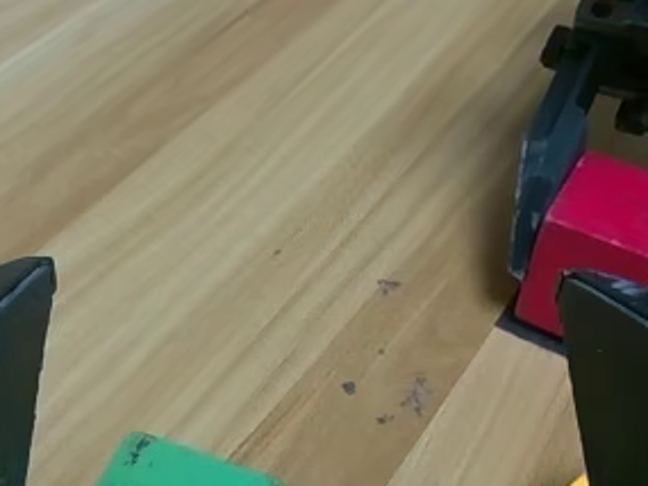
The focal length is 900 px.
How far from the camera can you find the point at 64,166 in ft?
1.08

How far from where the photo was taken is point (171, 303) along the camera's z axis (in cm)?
28.4

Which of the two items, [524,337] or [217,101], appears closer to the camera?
[524,337]

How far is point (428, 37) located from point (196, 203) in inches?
5.75

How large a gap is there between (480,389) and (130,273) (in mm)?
117

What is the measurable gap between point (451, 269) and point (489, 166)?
0.06 meters

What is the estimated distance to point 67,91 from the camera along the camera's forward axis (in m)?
0.36

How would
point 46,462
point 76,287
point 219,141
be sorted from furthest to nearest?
point 219,141, point 76,287, point 46,462

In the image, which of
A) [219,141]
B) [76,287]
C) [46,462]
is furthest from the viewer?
[219,141]

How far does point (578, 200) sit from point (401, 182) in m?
0.08

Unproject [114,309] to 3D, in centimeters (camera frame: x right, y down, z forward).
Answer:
(-6.7, 2.2, 28.1)

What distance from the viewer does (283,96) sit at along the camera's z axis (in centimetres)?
36.6

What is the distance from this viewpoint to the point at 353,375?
0.880 ft

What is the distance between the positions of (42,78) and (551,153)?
21.1 cm

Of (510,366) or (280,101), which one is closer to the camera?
(510,366)

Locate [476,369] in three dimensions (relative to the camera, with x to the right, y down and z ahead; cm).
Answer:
(4.5, 3.8, 27.3)

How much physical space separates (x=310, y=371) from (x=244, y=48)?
175mm

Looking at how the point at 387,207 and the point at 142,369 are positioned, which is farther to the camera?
the point at 387,207

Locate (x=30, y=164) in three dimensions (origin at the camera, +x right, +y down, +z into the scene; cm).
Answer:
(-11.0, -2.9, 32.8)

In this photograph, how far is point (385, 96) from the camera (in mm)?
369

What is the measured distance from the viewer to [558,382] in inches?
10.70

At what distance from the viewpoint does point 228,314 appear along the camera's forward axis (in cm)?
28.2

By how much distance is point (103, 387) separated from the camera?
260mm
